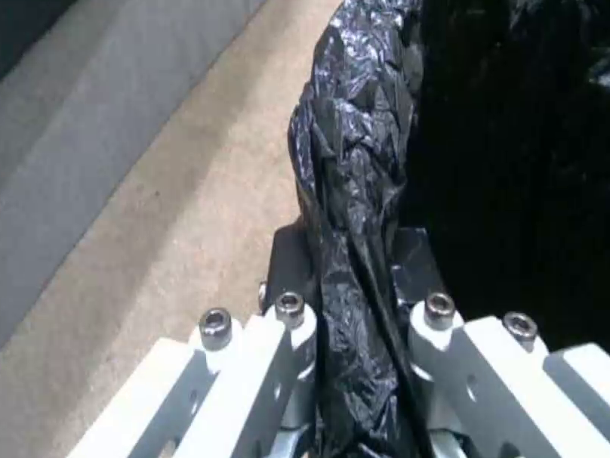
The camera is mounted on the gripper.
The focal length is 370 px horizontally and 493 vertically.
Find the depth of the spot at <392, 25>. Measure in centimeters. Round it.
13cm
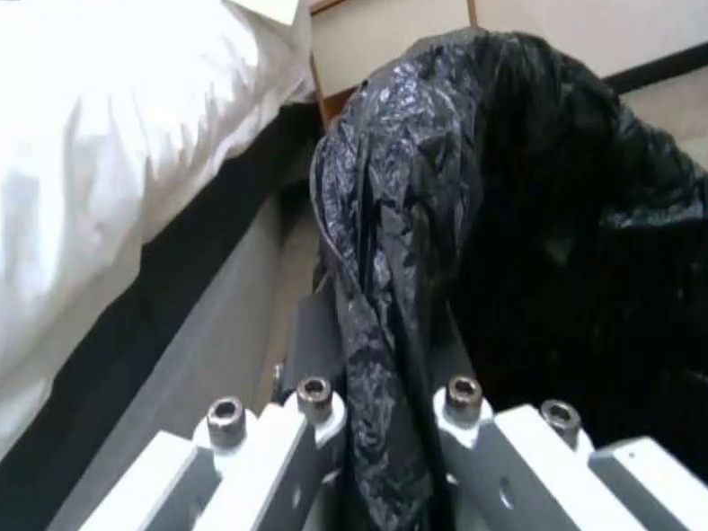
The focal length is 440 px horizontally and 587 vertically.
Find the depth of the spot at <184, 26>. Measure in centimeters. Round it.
67cm
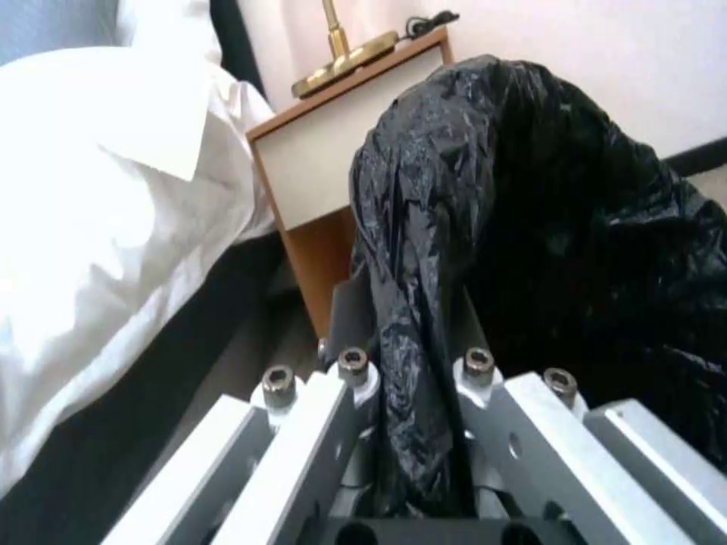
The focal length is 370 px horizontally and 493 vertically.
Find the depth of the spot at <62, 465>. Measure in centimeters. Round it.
38cm
